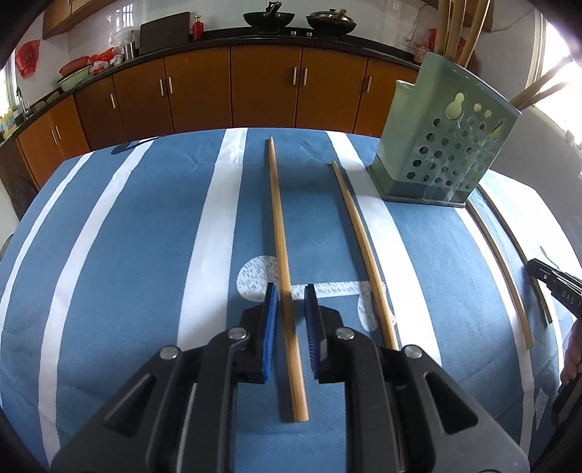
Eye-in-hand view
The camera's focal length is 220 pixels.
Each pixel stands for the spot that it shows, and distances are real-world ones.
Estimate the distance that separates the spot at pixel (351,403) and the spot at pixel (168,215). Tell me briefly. About 0.177 m.
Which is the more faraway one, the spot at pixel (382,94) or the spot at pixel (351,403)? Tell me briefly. The spot at pixel (382,94) lies farther out.
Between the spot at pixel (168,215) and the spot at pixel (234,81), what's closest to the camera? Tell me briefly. The spot at pixel (168,215), I think.
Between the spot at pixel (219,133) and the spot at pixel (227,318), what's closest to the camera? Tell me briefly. That would be the spot at pixel (227,318).
